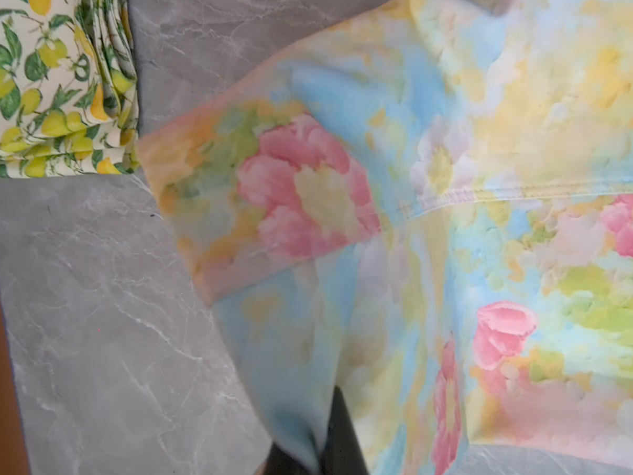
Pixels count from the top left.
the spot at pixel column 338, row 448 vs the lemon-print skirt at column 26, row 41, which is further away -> the lemon-print skirt at column 26, row 41
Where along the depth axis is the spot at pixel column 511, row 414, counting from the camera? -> about 19.4 cm
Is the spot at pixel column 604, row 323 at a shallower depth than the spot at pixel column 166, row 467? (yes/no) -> yes
